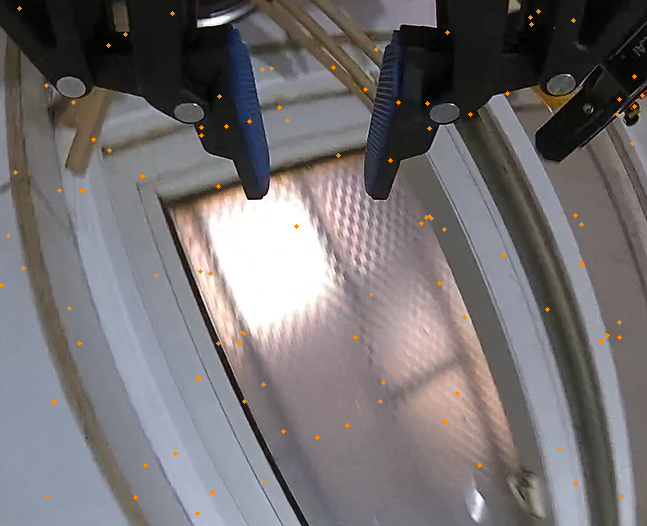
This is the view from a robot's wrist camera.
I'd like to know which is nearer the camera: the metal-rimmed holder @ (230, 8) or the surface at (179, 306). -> The metal-rimmed holder @ (230, 8).
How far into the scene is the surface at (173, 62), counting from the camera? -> 6.3 centimetres.
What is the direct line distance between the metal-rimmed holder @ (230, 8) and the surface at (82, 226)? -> 17.4 centimetres.
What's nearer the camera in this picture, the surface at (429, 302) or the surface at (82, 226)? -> The surface at (82, 226).
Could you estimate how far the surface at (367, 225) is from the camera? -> 39.6 centimetres.
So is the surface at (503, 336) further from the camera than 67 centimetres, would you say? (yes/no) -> No.
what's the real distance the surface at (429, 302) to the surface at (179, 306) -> 24.5 centimetres.
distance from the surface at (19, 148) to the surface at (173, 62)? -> 13.5 centimetres.
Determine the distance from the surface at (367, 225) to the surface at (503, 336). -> 17.3 centimetres.
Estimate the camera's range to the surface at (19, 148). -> 13.8 centimetres.
